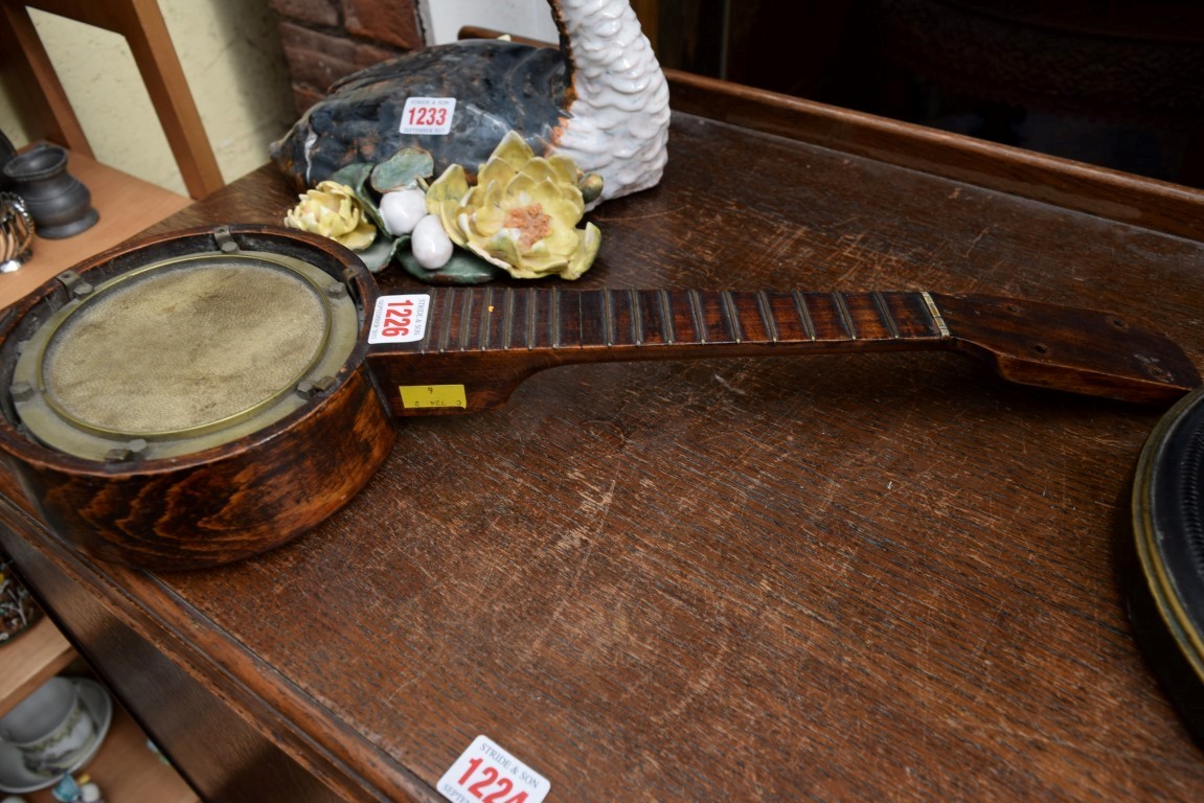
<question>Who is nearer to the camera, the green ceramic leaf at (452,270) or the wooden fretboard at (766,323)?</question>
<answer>wooden fretboard</answer>
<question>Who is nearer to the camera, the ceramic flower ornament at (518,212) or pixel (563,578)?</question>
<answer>pixel (563,578)</answer>
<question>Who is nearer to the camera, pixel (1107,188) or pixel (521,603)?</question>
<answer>pixel (521,603)</answer>
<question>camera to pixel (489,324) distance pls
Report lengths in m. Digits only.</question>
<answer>0.428</answer>
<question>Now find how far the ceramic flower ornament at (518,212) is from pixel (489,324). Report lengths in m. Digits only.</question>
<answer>0.097</answer>
